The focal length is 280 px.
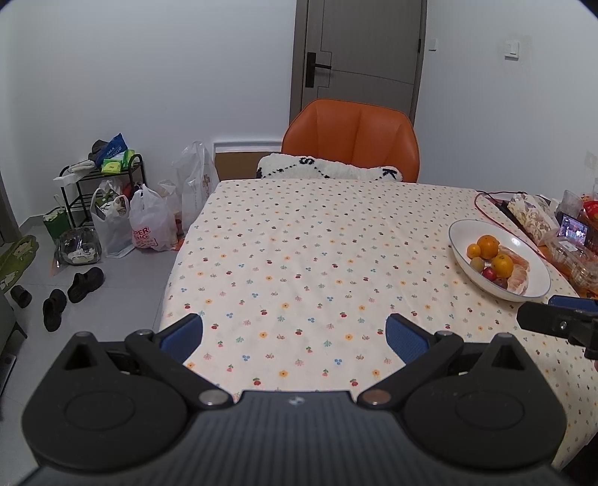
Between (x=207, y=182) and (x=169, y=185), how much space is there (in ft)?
0.87

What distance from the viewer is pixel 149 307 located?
3.964 feet

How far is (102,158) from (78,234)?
511 millimetres

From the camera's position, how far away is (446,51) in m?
1.18

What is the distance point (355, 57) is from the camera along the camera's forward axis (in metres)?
1.44

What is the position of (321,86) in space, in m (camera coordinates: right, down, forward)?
(0.159, -1.037, 1.538)

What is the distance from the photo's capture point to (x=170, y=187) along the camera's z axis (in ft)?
5.15

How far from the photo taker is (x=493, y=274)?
337 millimetres

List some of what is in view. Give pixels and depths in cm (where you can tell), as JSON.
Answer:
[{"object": "flowered tablecloth", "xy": [318, 262], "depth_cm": 38.3}, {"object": "orange chair", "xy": [351, 138], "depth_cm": 93.1}, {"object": "white plate", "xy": [464, 228], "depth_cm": 43.1}, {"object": "phone", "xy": [574, 229]}, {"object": "white cushion", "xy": [329, 168], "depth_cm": 87.5}]

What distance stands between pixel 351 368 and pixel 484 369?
205 millimetres

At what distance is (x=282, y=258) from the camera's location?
38.3 centimetres

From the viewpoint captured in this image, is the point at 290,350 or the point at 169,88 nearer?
the point at 290,350

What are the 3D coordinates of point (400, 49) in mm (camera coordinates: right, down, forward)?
(700, -1342, 1406)

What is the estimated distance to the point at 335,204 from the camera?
1.747 ft

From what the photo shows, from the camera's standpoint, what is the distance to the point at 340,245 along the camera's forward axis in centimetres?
41.7

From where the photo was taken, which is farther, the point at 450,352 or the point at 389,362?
the point at 389,362

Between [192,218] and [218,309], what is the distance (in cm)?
142.1

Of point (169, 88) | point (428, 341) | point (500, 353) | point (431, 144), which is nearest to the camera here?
point (500, 353)
